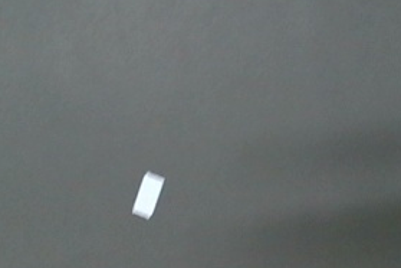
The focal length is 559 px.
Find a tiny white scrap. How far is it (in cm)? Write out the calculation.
Pixel: (148, 195)
Endpoints: (141, 216), (155, 174)
Size in the image = √((155 − 141)² + (216 − 174)²) = 44 px
Actual size ≈ 4.1 cm
Depth = focal length × actual size / size in the image = 559 × 4.1 / 44 = 52.1 cm
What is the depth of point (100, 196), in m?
0.501
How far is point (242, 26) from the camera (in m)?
0.465
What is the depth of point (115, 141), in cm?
49.0
